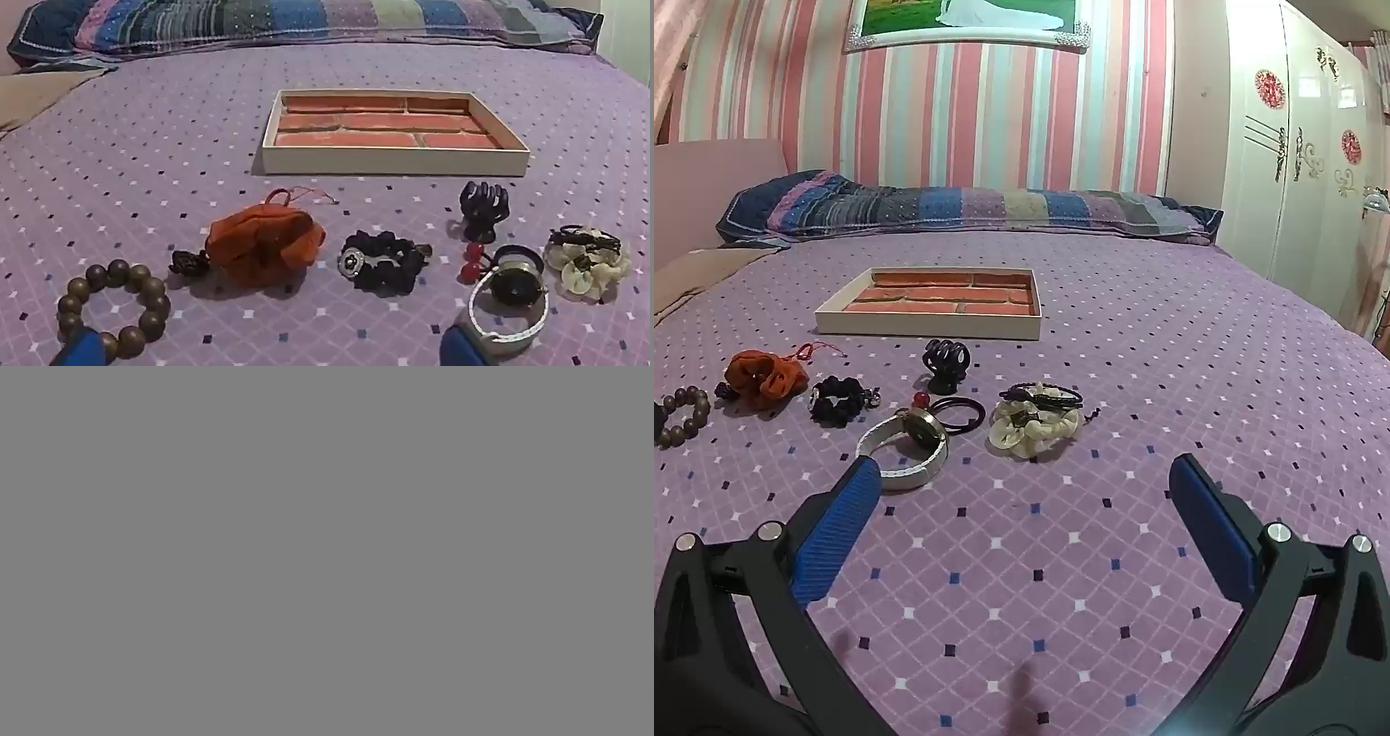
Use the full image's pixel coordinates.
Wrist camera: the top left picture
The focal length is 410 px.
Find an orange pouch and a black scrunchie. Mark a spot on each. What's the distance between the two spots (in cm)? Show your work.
Orange pouch: at (265, 241), depth ≈ 30.0 cm
Black scrunchie: at (382, 261), depth ≈ 30.7 cm
Gap across the image ≈ 9.2 cm
Depth gap = 30.7 - 30.0 = 0.7 cm
Straight-line distance = √(gap across the image² + depth gap²) = √(9.2² + 0.7²) = 9.2 cm
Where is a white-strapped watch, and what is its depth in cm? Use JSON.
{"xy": [511, 302], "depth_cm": 27.4}
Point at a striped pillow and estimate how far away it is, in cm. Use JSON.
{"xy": [303, 20], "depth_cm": 120.6}
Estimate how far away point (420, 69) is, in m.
0.908
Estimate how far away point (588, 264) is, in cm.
27.4
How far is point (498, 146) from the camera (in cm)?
52.3
